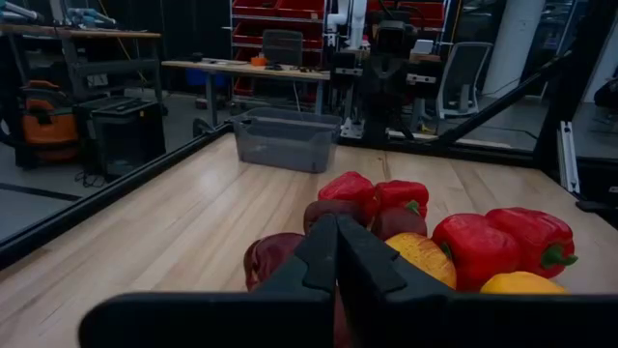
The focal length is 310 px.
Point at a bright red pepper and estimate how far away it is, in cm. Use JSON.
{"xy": [398, 192], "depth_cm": 39.9}
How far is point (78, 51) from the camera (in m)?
3.125
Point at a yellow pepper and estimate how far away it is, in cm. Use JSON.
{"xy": [514, 283], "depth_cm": 24.4}
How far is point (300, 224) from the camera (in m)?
0.416
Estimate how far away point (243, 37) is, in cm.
349.1
